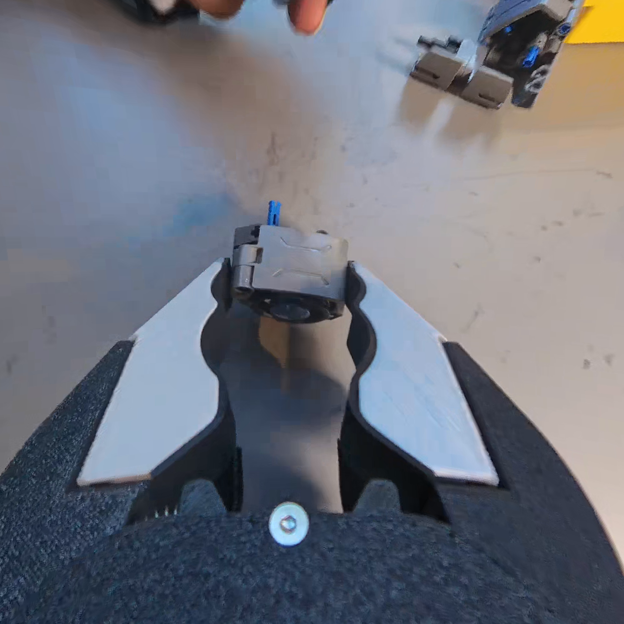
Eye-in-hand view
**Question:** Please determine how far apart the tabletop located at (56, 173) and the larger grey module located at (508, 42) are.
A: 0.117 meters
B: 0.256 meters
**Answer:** B

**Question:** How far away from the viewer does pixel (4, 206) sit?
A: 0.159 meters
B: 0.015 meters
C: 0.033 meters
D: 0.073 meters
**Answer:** A

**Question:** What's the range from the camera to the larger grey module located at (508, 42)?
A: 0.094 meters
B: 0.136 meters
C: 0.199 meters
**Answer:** C

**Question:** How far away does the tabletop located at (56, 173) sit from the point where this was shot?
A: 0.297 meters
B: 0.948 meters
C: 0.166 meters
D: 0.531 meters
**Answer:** C

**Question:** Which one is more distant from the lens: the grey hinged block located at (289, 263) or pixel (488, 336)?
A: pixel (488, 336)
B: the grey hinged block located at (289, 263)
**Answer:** A

